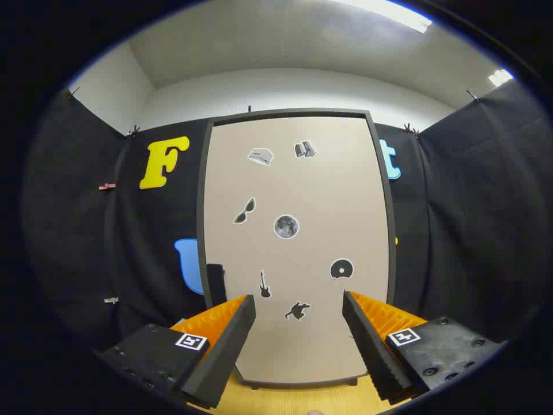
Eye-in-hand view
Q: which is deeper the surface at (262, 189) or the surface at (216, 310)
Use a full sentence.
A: Between the surface at (216, 310) and the surface at (262, 189), the one that lies farther from the camera is the surface at (262, 189).
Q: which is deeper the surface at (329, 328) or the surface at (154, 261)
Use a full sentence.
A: Between the surface at (154, 261) and the surface at (329, 328), the one that lies farther from the camera is the surface at (154, 261).
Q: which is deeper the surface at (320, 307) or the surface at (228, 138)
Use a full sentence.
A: Between the surface at (228, 138) and the surface at (320, 307), the one that lies farther from the camera is the surface at (228, 138).
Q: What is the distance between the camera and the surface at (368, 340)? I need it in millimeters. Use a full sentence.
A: Seen from the camera, the surface at (368, 340) lies at a depth of 74 millimeters.
